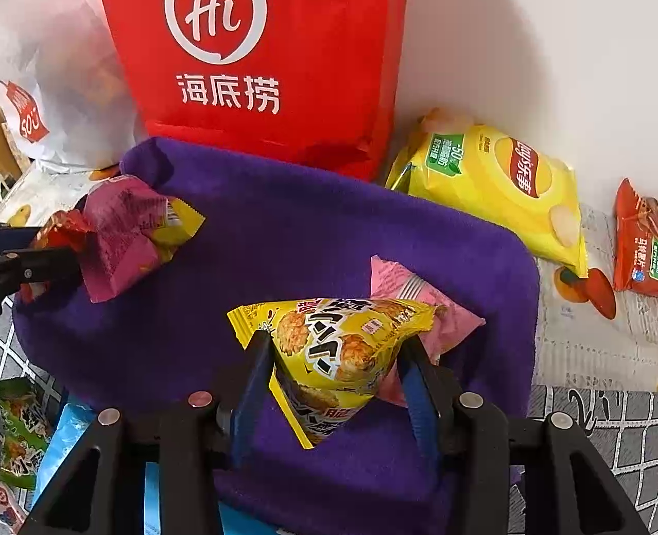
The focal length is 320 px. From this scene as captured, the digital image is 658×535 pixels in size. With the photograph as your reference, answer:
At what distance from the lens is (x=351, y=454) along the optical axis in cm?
14.8

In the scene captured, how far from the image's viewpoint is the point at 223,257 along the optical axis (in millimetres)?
217

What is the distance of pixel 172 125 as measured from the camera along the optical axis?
0.24 m

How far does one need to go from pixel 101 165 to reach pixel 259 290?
26.0 centimetres

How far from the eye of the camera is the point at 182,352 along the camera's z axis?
17.9 cm

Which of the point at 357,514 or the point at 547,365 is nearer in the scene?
the point at 357,514

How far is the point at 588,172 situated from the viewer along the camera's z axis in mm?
241

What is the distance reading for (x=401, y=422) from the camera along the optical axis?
0.15 metres

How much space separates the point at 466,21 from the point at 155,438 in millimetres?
310

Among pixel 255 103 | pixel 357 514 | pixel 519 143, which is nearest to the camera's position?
pixel 357 514

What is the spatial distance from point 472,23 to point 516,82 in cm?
6.6

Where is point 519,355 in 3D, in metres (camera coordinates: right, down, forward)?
(0.107, 0.051, 0.150)

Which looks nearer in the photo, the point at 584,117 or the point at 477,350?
the point at 477,350

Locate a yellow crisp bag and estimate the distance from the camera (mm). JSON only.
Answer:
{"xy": [500, 185], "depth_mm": 211}

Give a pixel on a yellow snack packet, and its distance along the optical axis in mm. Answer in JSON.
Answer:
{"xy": [335, 346], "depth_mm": 89}

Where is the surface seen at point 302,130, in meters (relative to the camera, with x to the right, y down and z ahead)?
(-0.018, -0.092, 0.200)

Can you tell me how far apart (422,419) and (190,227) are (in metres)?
0.18

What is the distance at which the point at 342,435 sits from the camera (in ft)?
0.51

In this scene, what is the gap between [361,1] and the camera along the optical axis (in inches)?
4.53
